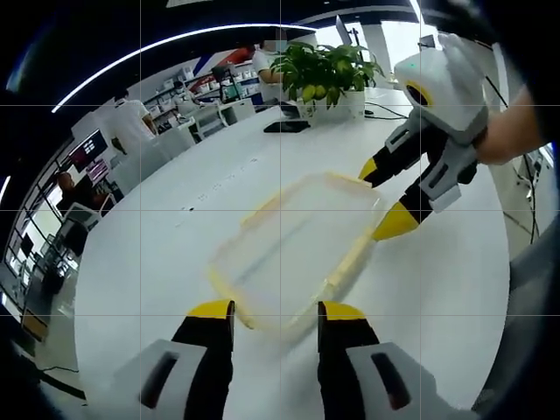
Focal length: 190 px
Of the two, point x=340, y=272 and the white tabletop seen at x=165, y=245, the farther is the white tabletop seen at x=165, y=245.
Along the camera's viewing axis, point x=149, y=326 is 187 millimeters out.
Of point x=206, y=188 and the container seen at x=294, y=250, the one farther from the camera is point x=206, y=188.
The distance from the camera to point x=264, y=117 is 866 millimeters.
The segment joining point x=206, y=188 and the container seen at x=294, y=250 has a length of 296 millimeters.
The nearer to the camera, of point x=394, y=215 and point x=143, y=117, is point x=394, y=215.
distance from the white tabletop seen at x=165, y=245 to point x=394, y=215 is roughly 363 millimeters
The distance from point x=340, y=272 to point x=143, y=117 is 2473 millimeters.
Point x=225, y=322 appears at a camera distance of 79 millimeters.
